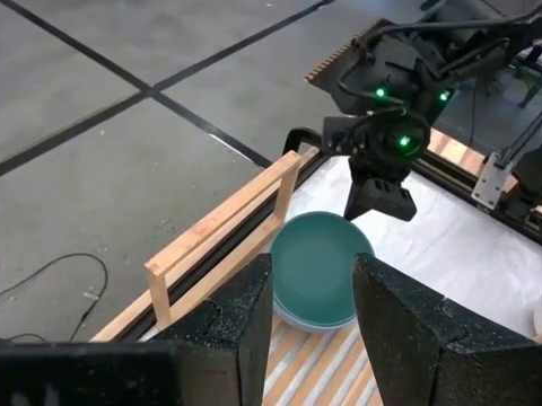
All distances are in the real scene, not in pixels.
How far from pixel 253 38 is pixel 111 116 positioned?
142.2 centimetres

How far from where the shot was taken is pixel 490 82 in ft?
9.70

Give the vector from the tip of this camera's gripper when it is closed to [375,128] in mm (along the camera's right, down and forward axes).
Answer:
(103, -103, 293)

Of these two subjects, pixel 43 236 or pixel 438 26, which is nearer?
pixel 438 26

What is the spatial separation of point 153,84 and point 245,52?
2.688 feet

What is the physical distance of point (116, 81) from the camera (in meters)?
2.30

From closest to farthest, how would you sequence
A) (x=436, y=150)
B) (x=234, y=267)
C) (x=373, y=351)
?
(x=373, y=351)
(x=234, y=267)
(x=436, y=150)

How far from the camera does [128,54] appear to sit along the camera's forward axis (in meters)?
2.52

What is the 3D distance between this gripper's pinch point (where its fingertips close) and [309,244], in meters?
0.39

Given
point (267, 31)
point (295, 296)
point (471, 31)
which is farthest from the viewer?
point (267, 31)

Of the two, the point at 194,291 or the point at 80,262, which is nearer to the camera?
the point at 194,291

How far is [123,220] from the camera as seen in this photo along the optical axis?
163.8 cm

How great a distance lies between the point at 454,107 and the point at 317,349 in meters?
2.63

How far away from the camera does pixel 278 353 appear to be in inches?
19.27

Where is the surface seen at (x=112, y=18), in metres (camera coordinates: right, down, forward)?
(-1.201, -1.399, 2.793)

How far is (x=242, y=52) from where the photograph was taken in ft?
9.16

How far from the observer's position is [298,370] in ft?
1.57

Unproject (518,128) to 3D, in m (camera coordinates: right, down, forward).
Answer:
(1.822, -0.551, 2.623)

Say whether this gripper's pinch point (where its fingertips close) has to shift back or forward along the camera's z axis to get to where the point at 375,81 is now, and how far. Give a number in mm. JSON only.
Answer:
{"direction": "forward", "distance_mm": 243}

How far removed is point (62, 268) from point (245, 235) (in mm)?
1177

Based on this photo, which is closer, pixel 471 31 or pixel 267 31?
pixel 471 31

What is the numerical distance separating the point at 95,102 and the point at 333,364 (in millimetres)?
2134

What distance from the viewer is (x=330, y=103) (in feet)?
8.39

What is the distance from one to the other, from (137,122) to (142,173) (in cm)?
40.7

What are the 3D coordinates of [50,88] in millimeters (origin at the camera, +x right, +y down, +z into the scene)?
(-1283, -666, 2147)

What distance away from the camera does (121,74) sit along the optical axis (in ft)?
7.71

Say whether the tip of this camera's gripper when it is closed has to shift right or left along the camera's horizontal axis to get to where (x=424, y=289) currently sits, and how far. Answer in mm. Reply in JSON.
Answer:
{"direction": "right", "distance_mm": 21}
